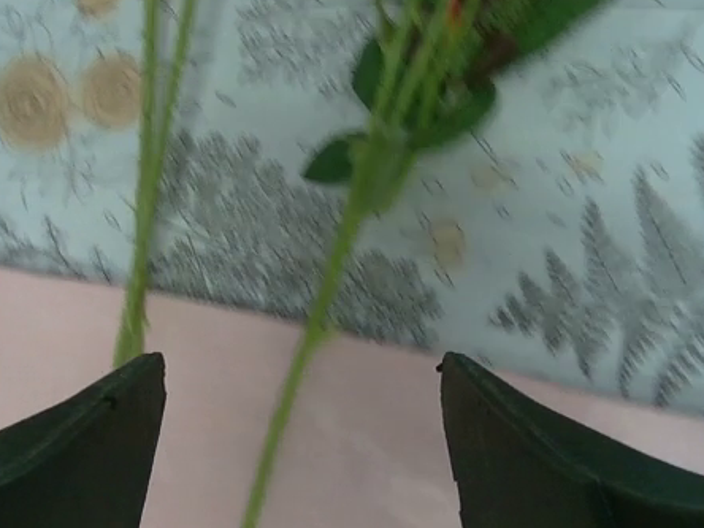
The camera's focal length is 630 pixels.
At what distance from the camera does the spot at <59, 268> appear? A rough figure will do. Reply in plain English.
26 cm or so.
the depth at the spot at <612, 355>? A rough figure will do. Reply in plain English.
Depth: 22 cm.
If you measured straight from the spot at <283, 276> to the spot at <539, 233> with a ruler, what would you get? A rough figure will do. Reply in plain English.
Estimated: 9 cm.
